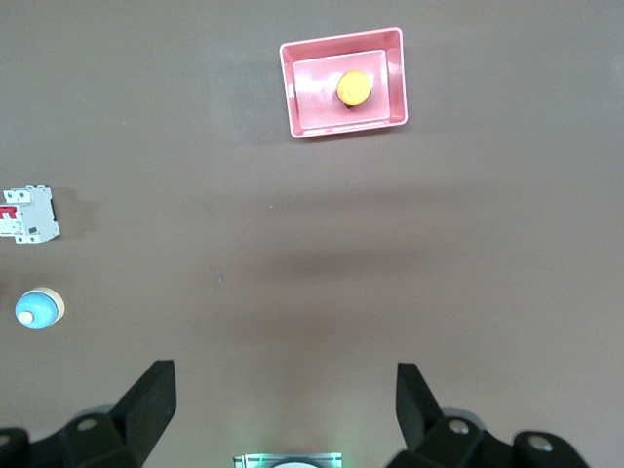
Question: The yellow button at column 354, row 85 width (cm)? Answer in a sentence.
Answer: The yellow button at column 354, row 85 is approximately 3.8cm in width.

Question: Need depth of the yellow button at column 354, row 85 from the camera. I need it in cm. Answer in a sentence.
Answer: Relative to the camera, the yellow button at column 354, row 85 sits at a depth of 43.6cm.

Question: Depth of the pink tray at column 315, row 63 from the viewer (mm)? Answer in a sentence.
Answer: From where the picture was taken, the pink tray at column 315, row 63 is about 506mm away.

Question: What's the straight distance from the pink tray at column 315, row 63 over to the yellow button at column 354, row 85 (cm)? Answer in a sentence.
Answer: In the real scene, the pink tray at column 315, row 63 and the yellow button at column 354, row 85 are separated by 10.0cm, point to point.

